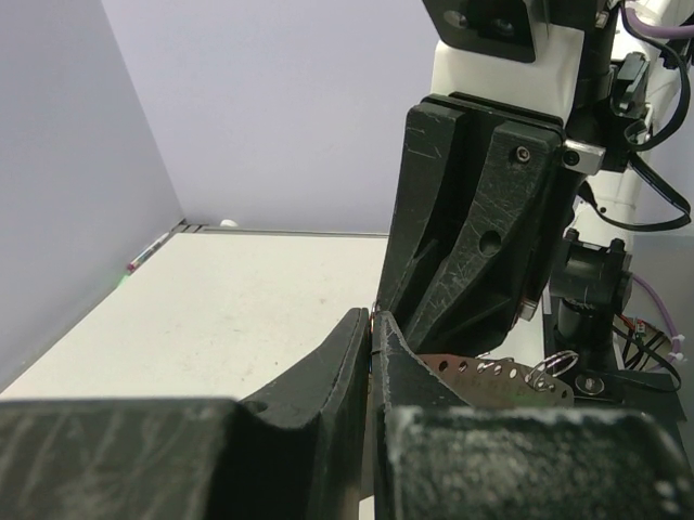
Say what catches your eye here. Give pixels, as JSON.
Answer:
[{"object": "keyring", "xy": [540, 381]}]

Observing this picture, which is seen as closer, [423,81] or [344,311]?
[344,311]

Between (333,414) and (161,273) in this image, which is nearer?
(333,414)

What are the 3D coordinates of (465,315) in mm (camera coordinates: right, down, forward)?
(49, 23, 188)

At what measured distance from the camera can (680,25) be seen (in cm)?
36.9

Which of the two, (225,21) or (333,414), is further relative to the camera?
(225,21)

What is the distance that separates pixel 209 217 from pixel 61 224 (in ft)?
0.997

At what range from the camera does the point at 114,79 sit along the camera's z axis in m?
0.875

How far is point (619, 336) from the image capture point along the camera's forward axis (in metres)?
0.563

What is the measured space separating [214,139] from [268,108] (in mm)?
141

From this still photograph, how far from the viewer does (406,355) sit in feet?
0.336

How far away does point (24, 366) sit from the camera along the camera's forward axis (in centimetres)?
72.5

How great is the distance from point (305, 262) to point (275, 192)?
206 millimetres

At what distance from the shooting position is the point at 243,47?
809 mm

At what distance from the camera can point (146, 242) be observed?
970 mm

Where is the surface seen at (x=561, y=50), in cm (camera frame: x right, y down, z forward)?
(7.4, -7.3, 15.6)

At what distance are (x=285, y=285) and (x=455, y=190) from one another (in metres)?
0.607

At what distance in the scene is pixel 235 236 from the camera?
3.080 ft
